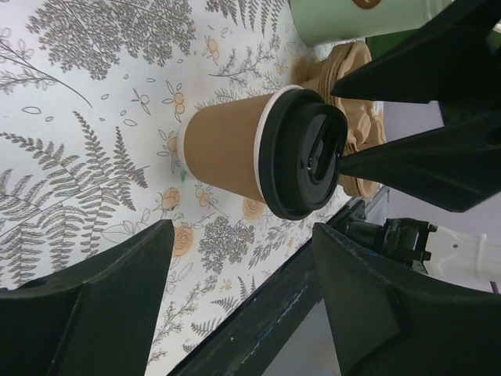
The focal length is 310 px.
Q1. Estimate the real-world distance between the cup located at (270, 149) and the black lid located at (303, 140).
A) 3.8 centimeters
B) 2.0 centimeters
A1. B) 2.0 centimeters

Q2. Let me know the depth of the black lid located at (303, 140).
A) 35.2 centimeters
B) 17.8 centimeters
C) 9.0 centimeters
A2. B) 17.8 centimeters

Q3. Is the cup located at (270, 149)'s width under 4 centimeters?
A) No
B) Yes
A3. A) No

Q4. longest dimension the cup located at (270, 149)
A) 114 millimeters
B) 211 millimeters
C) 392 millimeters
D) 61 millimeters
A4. A) 114 millimeters

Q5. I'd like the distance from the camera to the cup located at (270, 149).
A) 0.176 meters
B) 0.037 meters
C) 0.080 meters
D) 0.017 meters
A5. A) 0.176 meters

